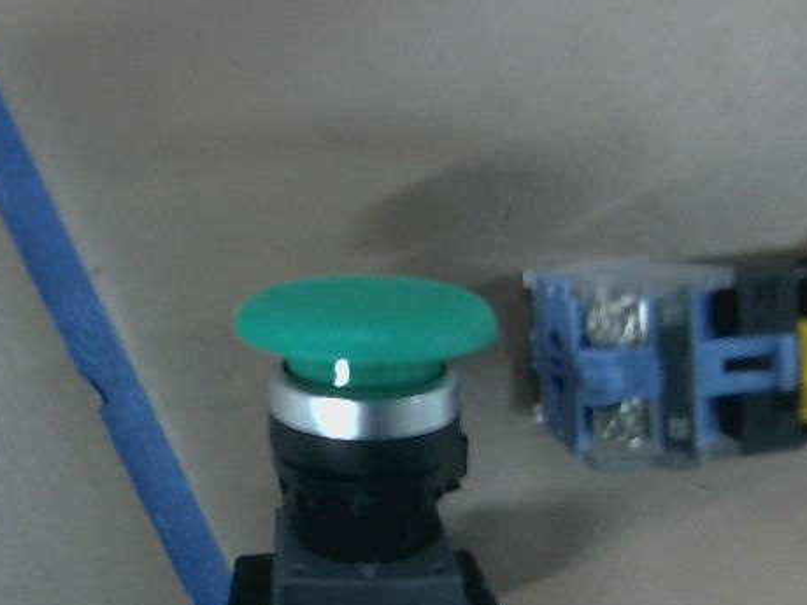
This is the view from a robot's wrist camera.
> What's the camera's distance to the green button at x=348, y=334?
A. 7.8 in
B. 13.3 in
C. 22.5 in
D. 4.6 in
D
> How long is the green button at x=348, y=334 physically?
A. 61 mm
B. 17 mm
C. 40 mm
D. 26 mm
C
